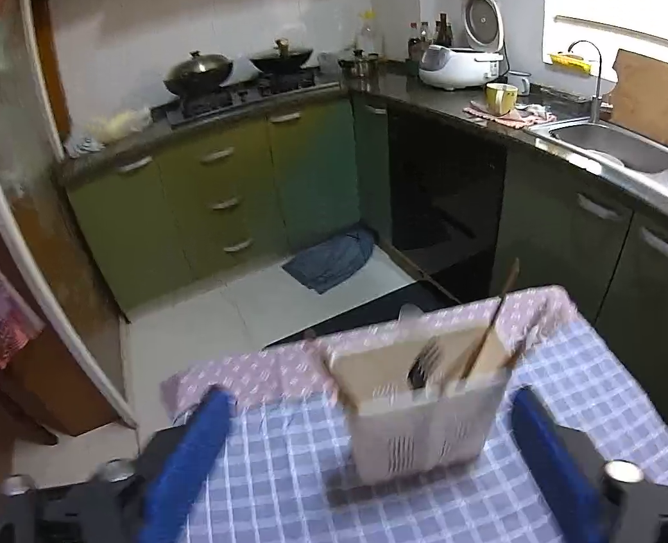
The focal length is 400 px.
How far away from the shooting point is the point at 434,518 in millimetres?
330

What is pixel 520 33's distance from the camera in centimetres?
128.3

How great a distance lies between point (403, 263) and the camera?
1.825m

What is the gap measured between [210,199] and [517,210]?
1217 mm

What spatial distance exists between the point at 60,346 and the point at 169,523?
1.303 m

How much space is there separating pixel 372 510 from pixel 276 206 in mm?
1575

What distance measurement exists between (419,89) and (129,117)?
1255 millimetres

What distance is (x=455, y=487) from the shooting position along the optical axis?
35.4 centimetres

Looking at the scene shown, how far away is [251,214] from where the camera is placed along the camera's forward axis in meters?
1.763

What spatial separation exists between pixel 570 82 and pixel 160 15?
1878 millimetres

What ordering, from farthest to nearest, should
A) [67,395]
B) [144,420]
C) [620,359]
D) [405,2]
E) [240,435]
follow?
[405,2]
[144,420]
[67,395]
[620,359]
[240,435]

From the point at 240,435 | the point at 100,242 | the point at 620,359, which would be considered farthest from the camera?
the point at 100,242

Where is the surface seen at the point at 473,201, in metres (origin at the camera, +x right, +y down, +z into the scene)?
(0.446, -0.228, 1.202)

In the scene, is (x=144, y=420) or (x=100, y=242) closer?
(x=144, y=420)

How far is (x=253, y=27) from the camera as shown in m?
1.766

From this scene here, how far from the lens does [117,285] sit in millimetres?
1633

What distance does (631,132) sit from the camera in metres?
0.959

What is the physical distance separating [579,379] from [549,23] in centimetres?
143.4

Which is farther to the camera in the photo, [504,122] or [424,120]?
[424,120]

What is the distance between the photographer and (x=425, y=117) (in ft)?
4.109

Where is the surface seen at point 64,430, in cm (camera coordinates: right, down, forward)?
(-111.7, 62.4, 123.6)

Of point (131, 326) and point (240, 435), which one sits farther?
point (131, 326)

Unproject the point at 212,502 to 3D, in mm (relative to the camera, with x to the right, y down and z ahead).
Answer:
(-141, 253, 370)
